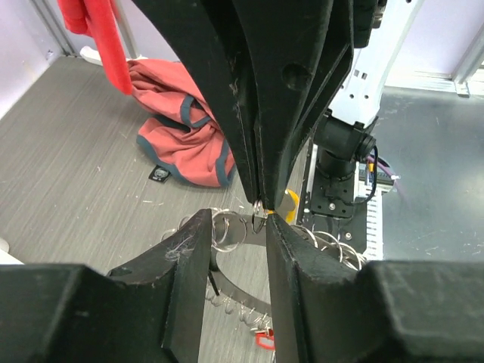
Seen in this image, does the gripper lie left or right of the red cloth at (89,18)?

Right.

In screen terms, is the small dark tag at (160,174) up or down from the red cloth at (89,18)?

Down.

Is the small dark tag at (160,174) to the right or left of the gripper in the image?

Left.

